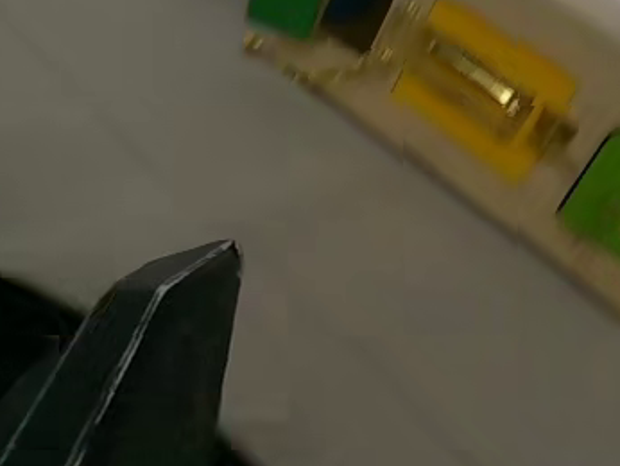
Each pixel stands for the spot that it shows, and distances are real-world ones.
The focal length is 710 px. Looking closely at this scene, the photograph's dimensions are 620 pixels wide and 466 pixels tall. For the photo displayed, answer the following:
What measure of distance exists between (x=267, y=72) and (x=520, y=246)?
0.211 m

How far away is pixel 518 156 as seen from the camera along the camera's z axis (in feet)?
1.339

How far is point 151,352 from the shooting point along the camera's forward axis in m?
0.074

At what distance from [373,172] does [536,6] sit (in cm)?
14.0

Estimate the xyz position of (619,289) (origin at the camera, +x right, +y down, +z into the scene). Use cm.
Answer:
(17.8, 3.3, 39.1)

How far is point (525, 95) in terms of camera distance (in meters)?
0.396

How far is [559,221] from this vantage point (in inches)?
15.77

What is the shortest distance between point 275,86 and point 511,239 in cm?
19.1

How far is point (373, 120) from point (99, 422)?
0.415 m

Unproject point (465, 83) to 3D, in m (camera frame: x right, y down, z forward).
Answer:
(0.094, -0.091, 0.417)

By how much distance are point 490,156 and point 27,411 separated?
38.2cm

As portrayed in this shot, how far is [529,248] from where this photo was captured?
421 mm

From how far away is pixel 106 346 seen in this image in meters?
0.072

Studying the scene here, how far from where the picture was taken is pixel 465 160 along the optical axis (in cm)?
43.0

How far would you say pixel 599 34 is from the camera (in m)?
0.364

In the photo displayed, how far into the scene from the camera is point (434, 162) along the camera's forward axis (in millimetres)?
445

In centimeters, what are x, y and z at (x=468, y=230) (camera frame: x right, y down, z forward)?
(9.6, -0.2, 42.1)

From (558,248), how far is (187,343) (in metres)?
0.361
